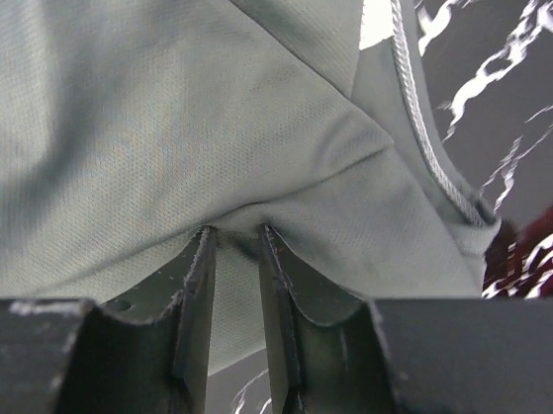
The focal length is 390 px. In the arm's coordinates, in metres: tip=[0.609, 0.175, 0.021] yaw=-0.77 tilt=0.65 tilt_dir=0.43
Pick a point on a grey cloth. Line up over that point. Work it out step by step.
Grey cloth: pixel (128, 93)
Where the gripper would land: (233, 227)
Offset right in the image ≈ -0.035 m
Offset up in the image ≈ 0.052 m
Image right, in the arm's axes = (cos(yaw), sin(yaw)) = (cos(-0.77), sin(-0.77)) = (0.718, -0.696)
Image up, in the arm's axes = (-sin(yaw), cos(yaw)) = (0.696, 0.718)
Move = offset right · image right + offset up · image up = -0.035 · (0.718, -0.696) + 0.052 · (0.696, 0.718) = (0.011, 0.062) m
Goal = tip + move = (0.609, 0.175) + (0.011, 0.062) = (0.620, 0.237) m
Length of the move = √(0.011² + 0.062²) = 0.063 m
Lined up to begin with (within 0.02 m)? 0.063 ≥ 0.02, so no
